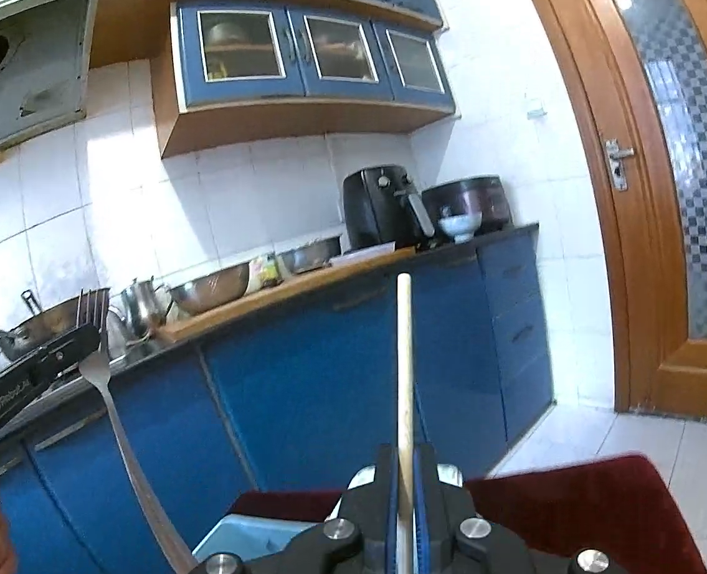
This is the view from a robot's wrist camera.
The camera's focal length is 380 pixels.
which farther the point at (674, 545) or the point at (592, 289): the point at (592, 289)
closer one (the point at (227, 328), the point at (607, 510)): the point at (607, 510)
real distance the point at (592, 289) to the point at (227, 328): 1271 mm
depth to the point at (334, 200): 1480 mm
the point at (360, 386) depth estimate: 858 mm
